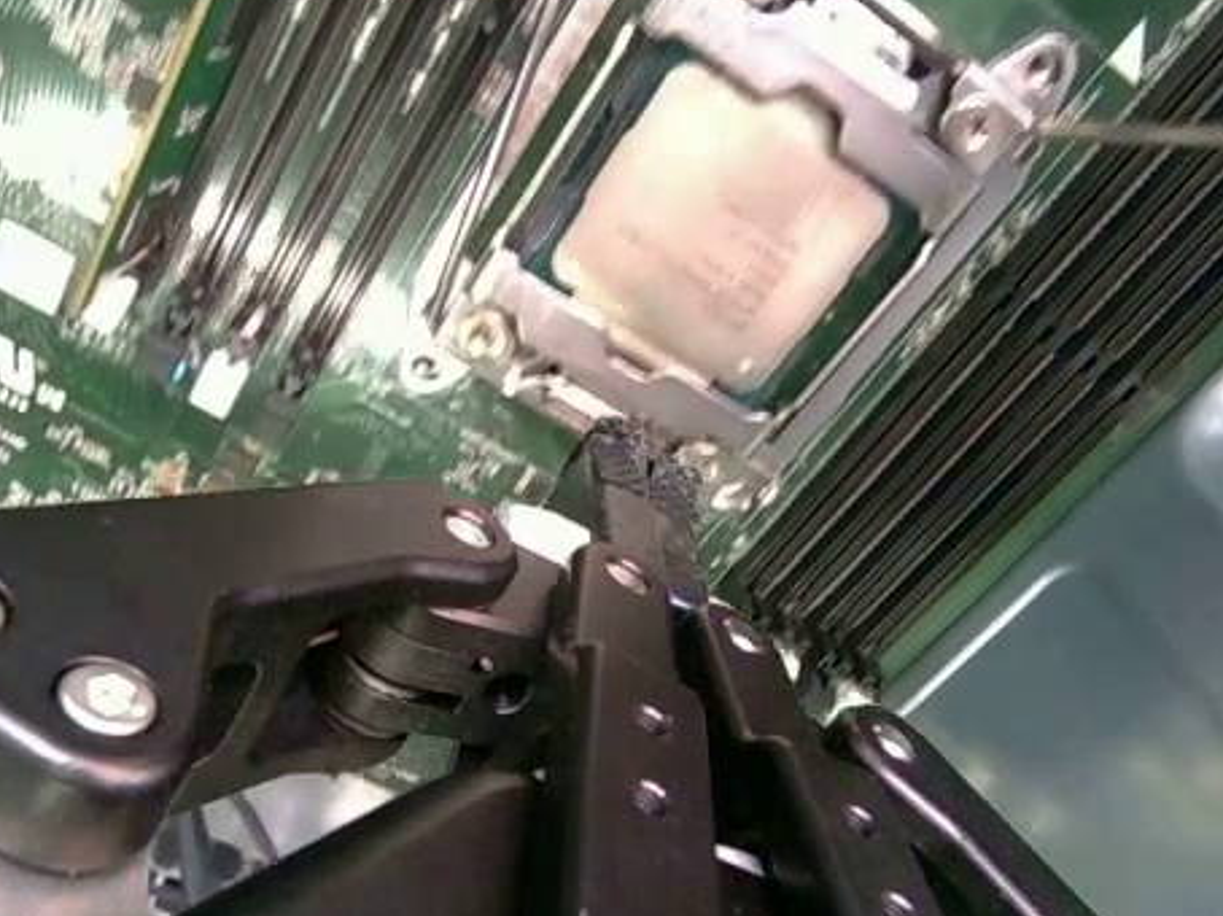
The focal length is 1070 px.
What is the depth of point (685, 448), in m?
0.193
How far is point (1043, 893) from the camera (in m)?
0.105
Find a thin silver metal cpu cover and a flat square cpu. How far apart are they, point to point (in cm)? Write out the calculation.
Thin silver metal cpu cover: at (860, 60), depth: about 15.7 cm
Flat square cpu: at (752, 195), depth: about 16.7 cm
Difference in the image plane: about 2.2 cm
Depth difference = 16.7 - 15.7 = 1.0 cm
Distance = sqrt(difference in the image plane^2 + depth difference^2) = sqrt(2.2^2 + 1.0^2) = 2.4 cm
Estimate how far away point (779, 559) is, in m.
0.209
